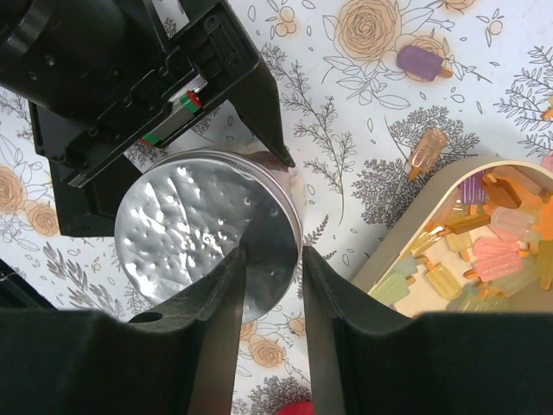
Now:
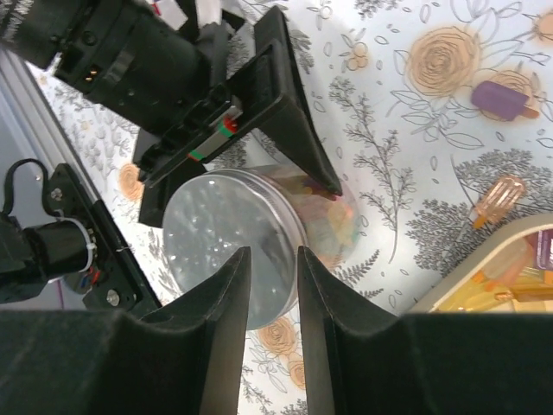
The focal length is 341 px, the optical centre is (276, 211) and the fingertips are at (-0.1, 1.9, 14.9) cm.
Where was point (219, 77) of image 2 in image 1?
[164, 42]
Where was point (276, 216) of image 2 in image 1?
[275, 198]
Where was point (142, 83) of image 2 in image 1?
[63, 49]
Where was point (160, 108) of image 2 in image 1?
[89, 83]
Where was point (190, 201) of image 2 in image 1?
[152, 196]
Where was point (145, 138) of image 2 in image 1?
[60, 125]
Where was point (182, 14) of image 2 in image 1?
out of view
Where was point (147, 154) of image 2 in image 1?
[74, 145]
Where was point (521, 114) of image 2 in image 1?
[438, 75]
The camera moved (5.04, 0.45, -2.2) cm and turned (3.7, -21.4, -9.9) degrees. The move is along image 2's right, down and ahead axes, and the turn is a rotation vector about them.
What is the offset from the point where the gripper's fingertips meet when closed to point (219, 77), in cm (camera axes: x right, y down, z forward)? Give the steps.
In image 1: (164, 42)
Lens distortion: small
Without the rotation = (164, 42) rotated by (-3.7, 21.4, 9.9) degrees = (323, 69)
Parallax in x = 323 − 219 = 104 px
Pixels from centre = 323 − 276 = 47 px
Depth = (focal length × move right − pixels from centre × move ahead) / parallax = (341 × 5.04 − 47 × (-2.2)) / 104 = (1718.64 − (-103.4)) / 104 = 1822.04 / 104 = 17.5 cm
Right of the camera = (x − centre x) × depth / focal length = (219 − 276) × 17.5 / 341 = -2.9 cm
Down from the camera = (y − centre y) × depth / focal length = (77 − 211) × 17.5 / 341 = -6.9 cm
From the fingertips = (right, down, depth) − fingertips = (-2.9, -6.9, 17.5) − (-0.1, 1.9, 14.9) = (-2.8, -8.8, 2.6) cm
Would closing now pinch that exact spot? no
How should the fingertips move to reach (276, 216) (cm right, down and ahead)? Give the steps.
In image 1: (275, 198)
Lens distortion: small
Without the rotation = (275, 198) rotated by (-3.7, 21.4, 9.9) degrees = (408, 232)
Parallax in x = 408 − 276 = 132 px
Pixels from centre = 408 − 276 = 132 px
Depth = (focal length × move right − pixels from centre × move ahead) / parallax = (341 × 5.04 − 132 × (-2.2)) / 132 = (1718.64 − (-290.4)) / 132 = 2009.04 / 132 = 15.2 cm
Right of the camera = (x − centre x) × depth / focal length = (276 − 276) × 15.2 / 341 = 0.0 cm
Down from the camera = (y − centre y) × depth / focal length = (216 − 211) × 15.2 / 341 = 0.2 cm
From the fingertips = (right, down, depth) − fingertips = (0.0, 0.2, 15.2) − (-0.1, 1.9, 14.9) = (0.1, -1.7, 0.3) cm
Would closing now pinch that exact spot? maybe
